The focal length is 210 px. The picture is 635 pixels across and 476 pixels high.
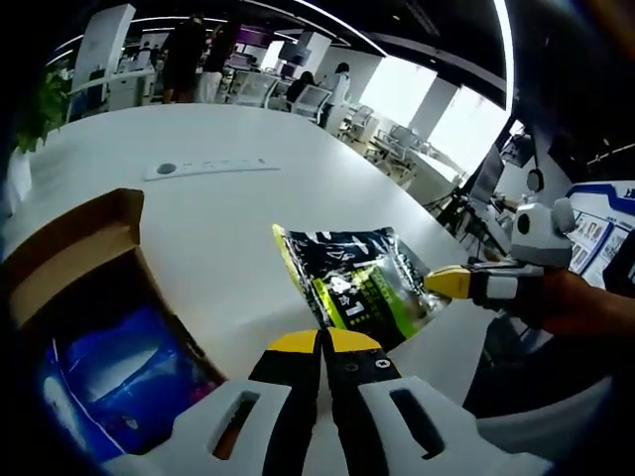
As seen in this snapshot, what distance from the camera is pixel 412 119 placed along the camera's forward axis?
416.6 cm

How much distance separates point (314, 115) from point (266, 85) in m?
0.98

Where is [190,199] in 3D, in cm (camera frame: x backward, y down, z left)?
(-28.0, -5.9, 21.4)

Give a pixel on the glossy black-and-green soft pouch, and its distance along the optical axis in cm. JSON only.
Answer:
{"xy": [358, 283], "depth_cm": 17.2}

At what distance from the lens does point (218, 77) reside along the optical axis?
1.74 m

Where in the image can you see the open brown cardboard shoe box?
(68,248)

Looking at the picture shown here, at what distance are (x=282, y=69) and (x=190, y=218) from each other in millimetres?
3938

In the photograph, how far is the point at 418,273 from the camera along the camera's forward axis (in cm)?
20.7

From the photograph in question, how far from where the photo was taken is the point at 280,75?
9.082ft

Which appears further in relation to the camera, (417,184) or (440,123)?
(440,123)

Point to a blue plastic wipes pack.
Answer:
(109, 372)

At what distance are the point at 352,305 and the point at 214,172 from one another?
0.36 metres

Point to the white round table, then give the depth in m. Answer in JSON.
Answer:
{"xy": [218, 213], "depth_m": 0.287}

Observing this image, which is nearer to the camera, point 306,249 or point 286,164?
point 306,249

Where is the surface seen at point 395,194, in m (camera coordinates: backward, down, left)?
(-0.638, -0.134, -0.224)

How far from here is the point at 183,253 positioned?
216 millimetres

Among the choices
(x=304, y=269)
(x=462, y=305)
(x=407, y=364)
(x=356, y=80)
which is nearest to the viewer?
(x=304, y=269)

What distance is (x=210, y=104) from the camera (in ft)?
2.23

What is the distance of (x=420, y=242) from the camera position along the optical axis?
476 mm

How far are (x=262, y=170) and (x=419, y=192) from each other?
7.378 feet

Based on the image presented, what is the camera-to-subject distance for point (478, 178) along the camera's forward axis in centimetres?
56.5
